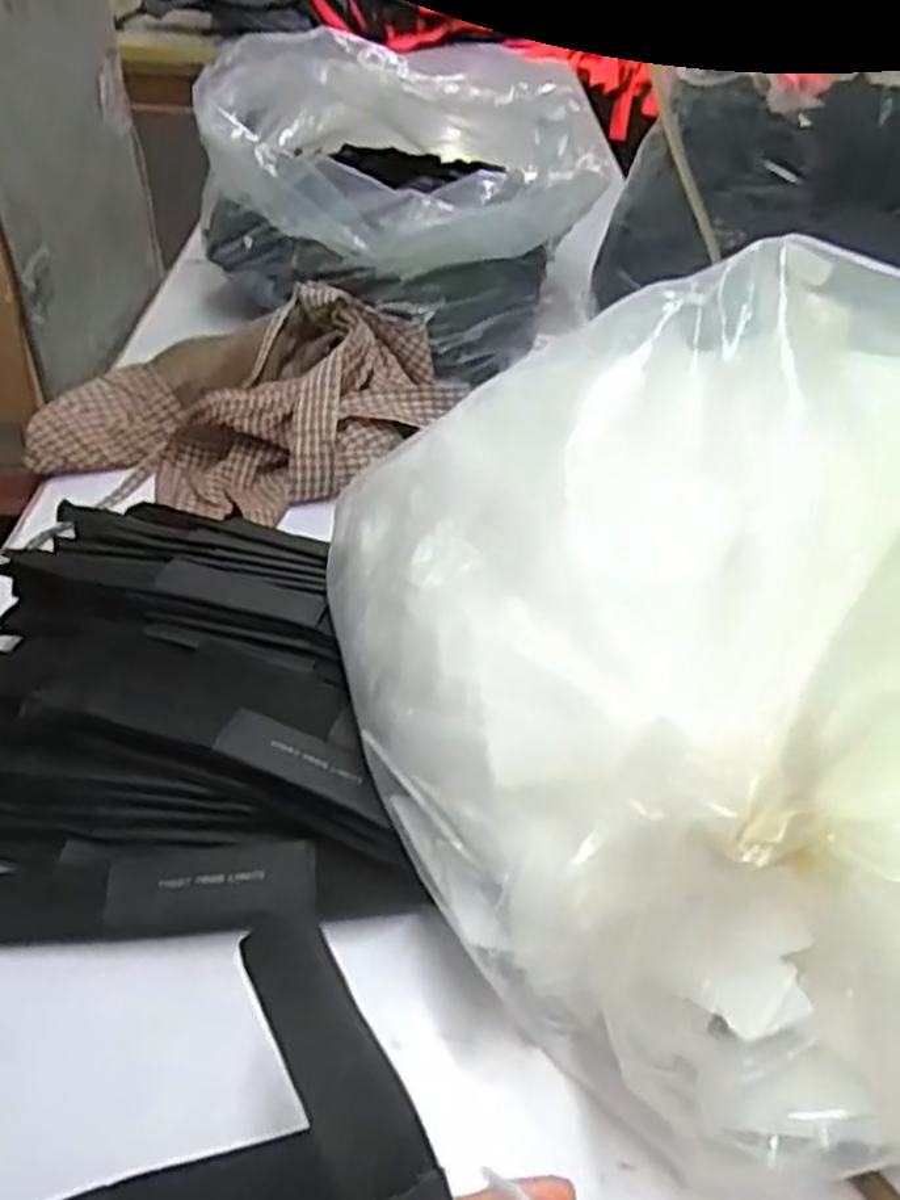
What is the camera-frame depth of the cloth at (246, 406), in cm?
78.2
